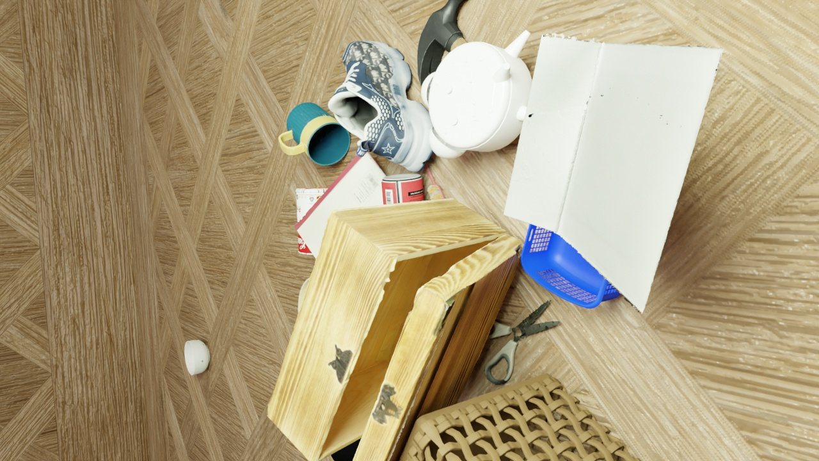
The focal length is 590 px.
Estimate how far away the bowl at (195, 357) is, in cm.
179.5
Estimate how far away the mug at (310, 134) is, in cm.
106.3
